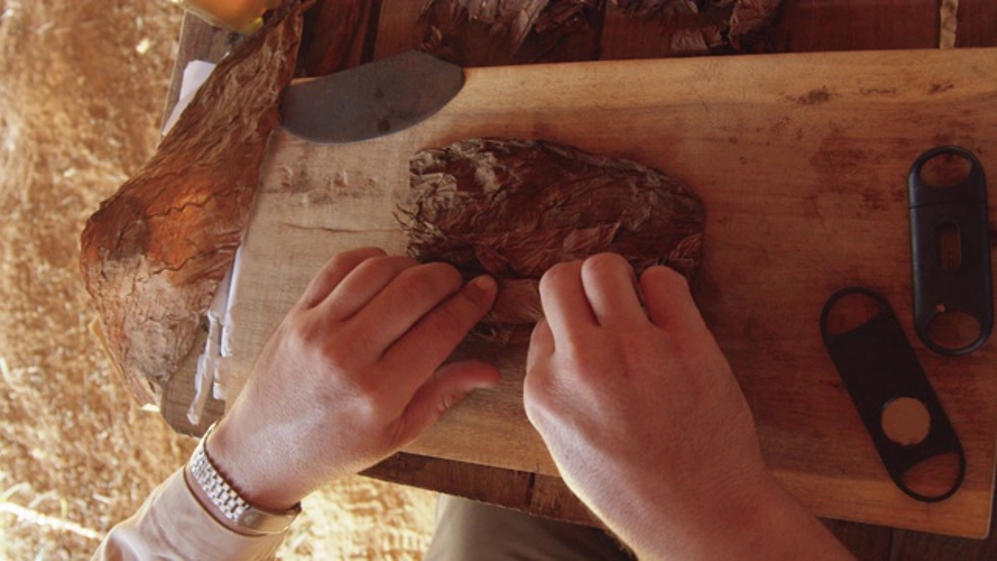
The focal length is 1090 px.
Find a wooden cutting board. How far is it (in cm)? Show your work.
Location: (764, 237)
Endpoints: (259, 200), (994, 212)
Span in the image = sqrt((994 - 259)^2 + (212 - 200)^2) = 735 px
Actual span ≈ 36.4 cm
Depth = focal length * actual span / span in the image = 1090 * 36.4 / 735 = 54.0 cm
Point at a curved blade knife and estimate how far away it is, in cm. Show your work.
Location: (369, 98)
Endpoints: (281, 120), (463, 77)
Span in the image = sqrt((463 - 281)^2 + (120 - 77)^2) = 187 px
Actual span ≈ 10.5 cm
Depth = focal length * actual span / span in the image = 1090 * 10.5 / 187 = 61.2 cm
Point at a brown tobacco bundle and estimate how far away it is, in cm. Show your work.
Location: (542, 217)
Endpoints: (399, 214), (704, 220)
Span in the image = sqrt((704 - 399)^2 + (220 - 214)^2) = 305 px
Actual span ≈ 15.6 cm
Depth = focal length * actual span / span in the image = 1090 * 15.6 / 305 = 55.8 cm
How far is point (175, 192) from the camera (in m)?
0.631
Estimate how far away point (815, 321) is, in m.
0.527
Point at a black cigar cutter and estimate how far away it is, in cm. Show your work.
Location: (891, 390)
Endpoints: (840, 290), (944, 497)
Span in the image = sqrt((944 - 840)^2 + (497 - 290)^2) = 232 px
Actual span ≈ 10.9 cm
Depth = focal length * actual span / span in the image = 1090 * 10.9 / 232 = 51.2 cm
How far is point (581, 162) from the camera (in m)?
0.556
